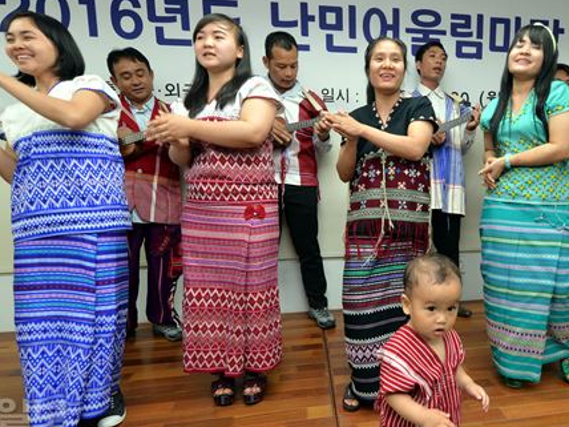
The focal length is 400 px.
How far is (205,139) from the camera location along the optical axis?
1444 mm

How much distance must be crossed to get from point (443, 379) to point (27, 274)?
1.37 metres

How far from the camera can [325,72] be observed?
2699 mm

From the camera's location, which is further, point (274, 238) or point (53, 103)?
point (274, 238)

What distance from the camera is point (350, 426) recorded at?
1.48m

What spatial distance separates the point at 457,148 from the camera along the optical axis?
2547mm

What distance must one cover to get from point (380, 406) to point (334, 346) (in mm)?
1266

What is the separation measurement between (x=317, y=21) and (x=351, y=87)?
478 millimetres

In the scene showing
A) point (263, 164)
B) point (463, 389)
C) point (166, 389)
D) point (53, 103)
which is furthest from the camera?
point (166, 389)

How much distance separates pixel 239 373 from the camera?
163cm

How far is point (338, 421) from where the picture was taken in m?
1.52

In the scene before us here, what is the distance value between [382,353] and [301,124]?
171 cm

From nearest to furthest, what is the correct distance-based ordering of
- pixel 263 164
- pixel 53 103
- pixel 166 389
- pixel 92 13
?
1. pixel 53 103
2. pixel 263 164
3. pixel 166 389
4. pixel 92 13

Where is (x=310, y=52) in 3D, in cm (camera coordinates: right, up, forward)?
(18, 108, 268)

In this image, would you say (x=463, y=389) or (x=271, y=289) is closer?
(x=463, y=389)

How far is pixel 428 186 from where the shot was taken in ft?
5.00

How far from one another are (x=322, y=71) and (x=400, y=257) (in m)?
1.67

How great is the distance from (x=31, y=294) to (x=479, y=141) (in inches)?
112

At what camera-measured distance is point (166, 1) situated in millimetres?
2603

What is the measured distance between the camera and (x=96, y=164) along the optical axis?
1.44 meters

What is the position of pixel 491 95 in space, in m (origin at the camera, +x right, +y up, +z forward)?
(1.51, 0.86, 2.77)

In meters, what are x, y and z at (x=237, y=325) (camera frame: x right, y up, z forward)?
(-0.18, -0.45, 1.60)

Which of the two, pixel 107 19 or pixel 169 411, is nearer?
pixel 169 411
